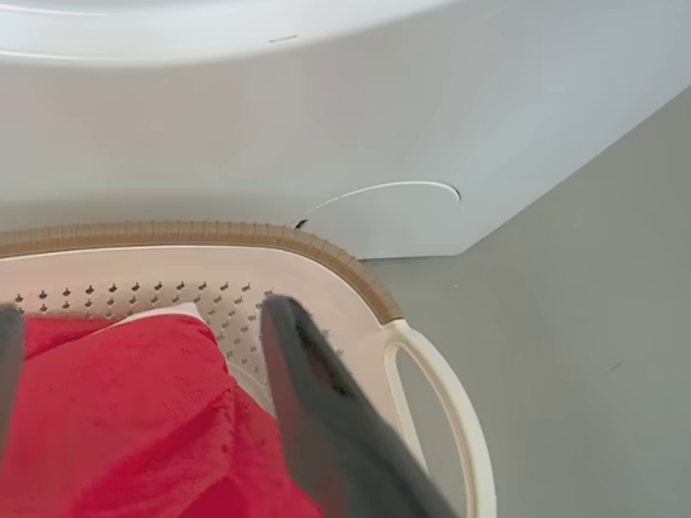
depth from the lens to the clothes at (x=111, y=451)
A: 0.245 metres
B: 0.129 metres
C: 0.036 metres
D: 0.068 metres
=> A
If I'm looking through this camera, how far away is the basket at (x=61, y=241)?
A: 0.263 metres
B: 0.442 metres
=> A
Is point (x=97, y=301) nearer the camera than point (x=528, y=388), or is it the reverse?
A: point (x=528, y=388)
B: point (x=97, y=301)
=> B
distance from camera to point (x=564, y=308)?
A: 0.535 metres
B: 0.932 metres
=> A
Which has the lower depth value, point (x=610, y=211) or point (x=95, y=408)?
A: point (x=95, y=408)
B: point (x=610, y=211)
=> A
